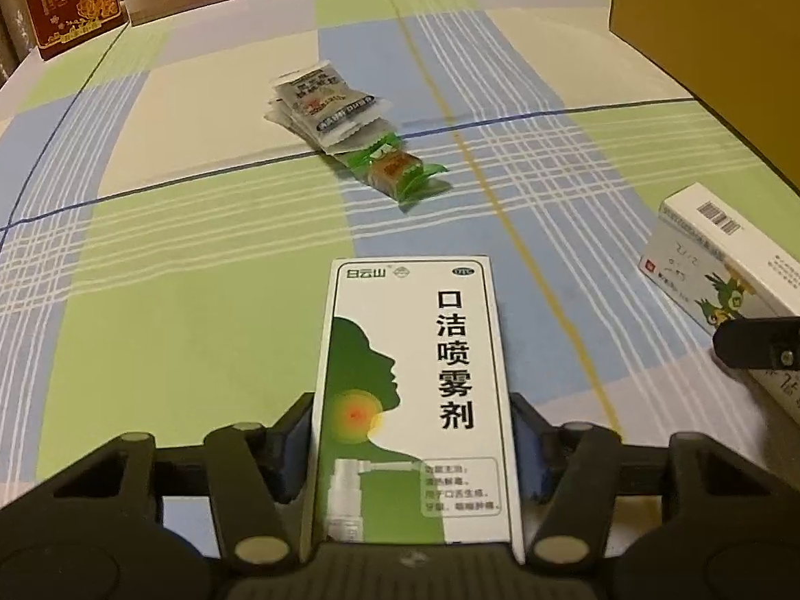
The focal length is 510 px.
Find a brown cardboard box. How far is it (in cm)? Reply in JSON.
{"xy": [740, 35], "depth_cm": 24.6}
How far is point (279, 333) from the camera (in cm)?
19.8
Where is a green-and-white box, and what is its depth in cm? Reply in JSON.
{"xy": [413, 437], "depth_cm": 13.0}
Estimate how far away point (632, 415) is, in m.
0.167
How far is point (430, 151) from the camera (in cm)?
27.3
